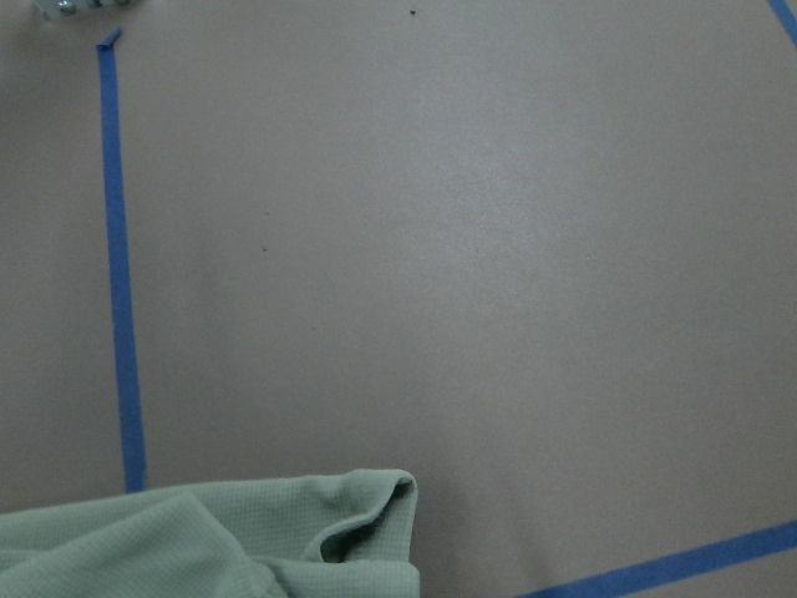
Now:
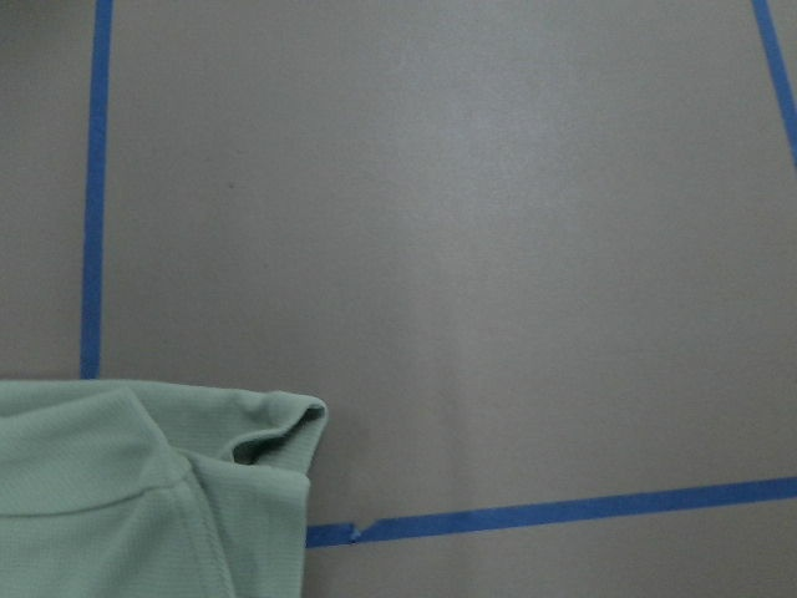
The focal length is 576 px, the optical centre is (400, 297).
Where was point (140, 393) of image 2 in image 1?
[201, 496]
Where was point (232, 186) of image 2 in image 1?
[269, 252]
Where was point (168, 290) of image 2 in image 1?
[217, 375]
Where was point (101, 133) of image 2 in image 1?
[121, 219]
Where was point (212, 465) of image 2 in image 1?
[299, 569]
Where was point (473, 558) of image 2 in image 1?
out of view
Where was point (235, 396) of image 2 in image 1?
[309, 484]
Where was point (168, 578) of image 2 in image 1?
out of view
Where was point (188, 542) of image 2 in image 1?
out of view
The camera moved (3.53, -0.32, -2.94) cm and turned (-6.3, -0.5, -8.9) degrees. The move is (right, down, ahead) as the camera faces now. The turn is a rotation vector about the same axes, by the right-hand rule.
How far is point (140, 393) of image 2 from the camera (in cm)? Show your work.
In image 1: (201, 496)
Lens distortion: small
With the camera's turn undone = (201, 496) rotated by (6.3, 0.5, 8.9) degrees = (189, 396)
Disparity in x = 189 − 140 = 49 px
Pixels from centre = 189 − 400 = -211 px
Depth = (focal length × move right − pixels from centre × move ahead) ÷ disparity = (576 × 3.53 − (-211) × (-2.94)) ÷ 49 = (2033.28 − 620.34) ÷ 49 = 1412.94 ÷ 49 = 28.8 cm
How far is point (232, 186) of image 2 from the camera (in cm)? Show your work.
In image 1: (269, 252)
Lens distortion: small
With the camera's turn undone = (269, 252) rotated by (6.3, 0.5, 8.9) degrees = (286, 168)
Disparity in x = 286 − 232 = 54 px
Pixels from centre = 286 − 400 = -114 px
Depth = (focal length × move right − pixels from centre × move ahead) ÷ disparity = (576 × 3.53 − (-114) × (-2.94)) ÷ 54 = (2033.28 − 335.16) ÷ 54 = 1698.12 ÷ 54 = 31.4 cm
